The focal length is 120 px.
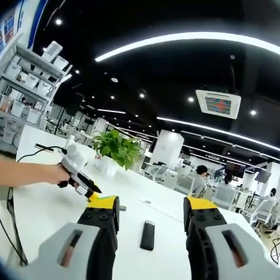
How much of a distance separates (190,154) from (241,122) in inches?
108.42

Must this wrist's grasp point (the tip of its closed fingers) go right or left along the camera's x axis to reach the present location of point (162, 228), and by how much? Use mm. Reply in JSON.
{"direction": "right", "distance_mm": 57}

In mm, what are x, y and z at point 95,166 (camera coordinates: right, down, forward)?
(-368, 214, 944)

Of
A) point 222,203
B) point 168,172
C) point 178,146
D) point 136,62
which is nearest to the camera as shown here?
point 222,203

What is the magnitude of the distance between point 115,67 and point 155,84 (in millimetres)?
1257

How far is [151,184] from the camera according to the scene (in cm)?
105.5

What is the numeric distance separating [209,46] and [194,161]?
14.985 ft

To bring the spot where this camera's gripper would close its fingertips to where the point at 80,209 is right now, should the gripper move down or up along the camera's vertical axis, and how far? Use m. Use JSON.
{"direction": "down", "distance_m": 0.160}

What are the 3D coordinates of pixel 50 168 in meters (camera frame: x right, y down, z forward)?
(-0.263, 0.081, 0.280)

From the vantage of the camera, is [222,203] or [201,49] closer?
[201,49]

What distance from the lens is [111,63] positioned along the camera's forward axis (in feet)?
9.43

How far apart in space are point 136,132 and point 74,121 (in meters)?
3.04

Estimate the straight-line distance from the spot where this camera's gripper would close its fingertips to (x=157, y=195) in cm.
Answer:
73.0

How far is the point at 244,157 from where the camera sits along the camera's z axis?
4410mm

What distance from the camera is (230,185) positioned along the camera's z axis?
6.807 ft

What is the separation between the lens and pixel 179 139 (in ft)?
16.56

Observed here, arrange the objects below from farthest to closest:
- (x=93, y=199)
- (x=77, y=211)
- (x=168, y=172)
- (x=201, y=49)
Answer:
(x=168, y=172) > (x=201, y=49) > (x=93, y=199) > (x=77, y=211)

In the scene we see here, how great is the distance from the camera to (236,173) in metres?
2.43

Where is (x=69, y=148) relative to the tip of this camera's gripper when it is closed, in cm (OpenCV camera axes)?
(-22.8, -3.6, 19.1)

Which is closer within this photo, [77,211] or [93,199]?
[77,211]

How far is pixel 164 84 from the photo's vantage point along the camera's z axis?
305.4 cm

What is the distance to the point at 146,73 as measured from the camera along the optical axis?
2.89m

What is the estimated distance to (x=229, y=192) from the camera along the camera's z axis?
6.231 feet

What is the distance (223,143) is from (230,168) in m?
2.55

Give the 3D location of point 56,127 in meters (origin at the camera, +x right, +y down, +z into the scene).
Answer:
(-1.748, -0.260, 2.138)

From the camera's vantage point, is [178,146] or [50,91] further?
[178,146]

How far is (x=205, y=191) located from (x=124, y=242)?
2.78 m
